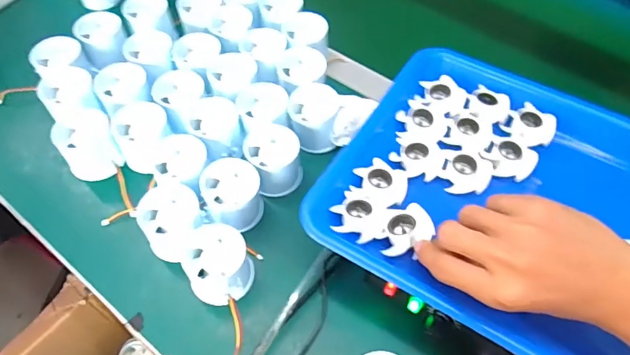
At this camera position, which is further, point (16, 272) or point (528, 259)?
point (16, 272)

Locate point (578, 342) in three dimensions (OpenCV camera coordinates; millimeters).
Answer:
(173, 109, 297)

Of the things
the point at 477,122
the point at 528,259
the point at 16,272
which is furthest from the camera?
the point at 16,272

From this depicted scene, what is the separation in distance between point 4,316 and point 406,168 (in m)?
1.08

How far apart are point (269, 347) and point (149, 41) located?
15.42 inches

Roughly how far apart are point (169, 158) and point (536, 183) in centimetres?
33.8

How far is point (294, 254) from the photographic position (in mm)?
429

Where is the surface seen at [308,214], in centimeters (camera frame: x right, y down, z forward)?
(-0.5, 2.9, 34.9)

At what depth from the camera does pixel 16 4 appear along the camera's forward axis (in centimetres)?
62.4

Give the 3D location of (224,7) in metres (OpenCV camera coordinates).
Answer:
(-0.112, -0.211, 0.559)

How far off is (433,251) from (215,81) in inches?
12.25

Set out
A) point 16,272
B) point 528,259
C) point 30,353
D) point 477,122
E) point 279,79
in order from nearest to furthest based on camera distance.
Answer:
point 528,259 < point 477,122 < point 279,79 < point 30,353 < point 16,272

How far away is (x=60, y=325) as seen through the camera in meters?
0.70

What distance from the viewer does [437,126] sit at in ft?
1.36

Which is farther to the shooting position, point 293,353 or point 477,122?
point 477,122

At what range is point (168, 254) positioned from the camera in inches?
15.52

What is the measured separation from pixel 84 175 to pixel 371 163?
0.29 m

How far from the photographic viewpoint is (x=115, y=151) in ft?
1.53

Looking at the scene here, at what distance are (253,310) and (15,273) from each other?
0.94 m

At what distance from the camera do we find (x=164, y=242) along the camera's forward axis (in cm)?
39.6

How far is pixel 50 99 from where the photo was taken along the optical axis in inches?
18.69

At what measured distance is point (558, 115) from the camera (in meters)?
0.43

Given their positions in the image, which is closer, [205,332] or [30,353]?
[205,332]
